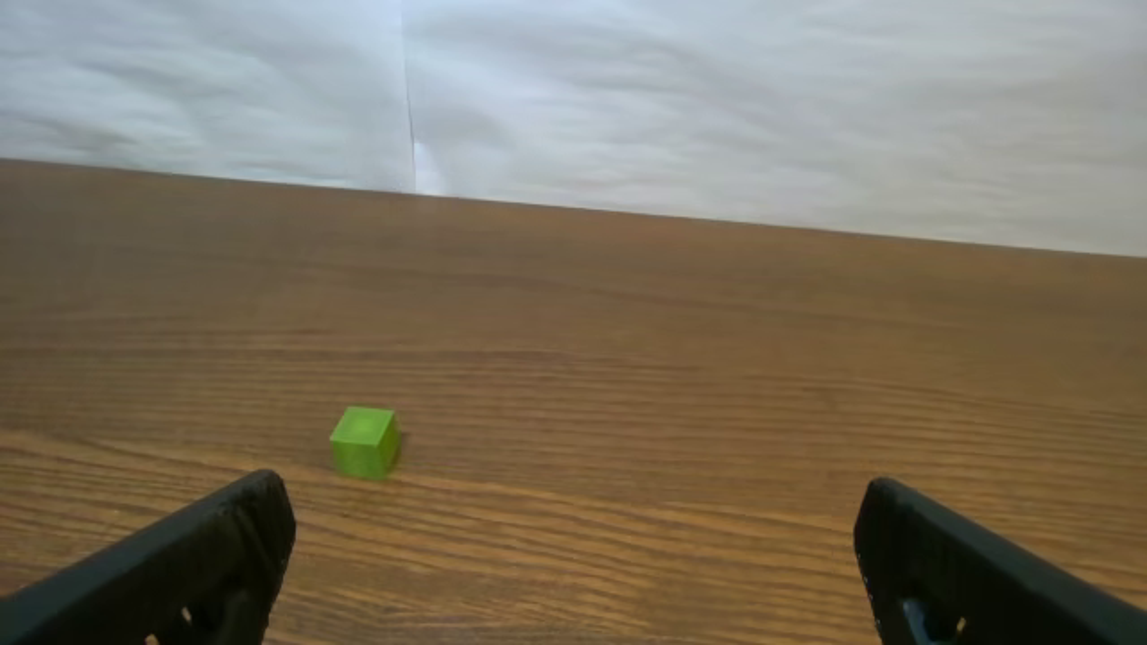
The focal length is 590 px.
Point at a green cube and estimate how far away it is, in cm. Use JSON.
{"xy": [364, 438], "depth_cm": 31.0}
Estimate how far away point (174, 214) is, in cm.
57.0
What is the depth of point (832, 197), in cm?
60.1
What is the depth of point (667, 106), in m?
0.57
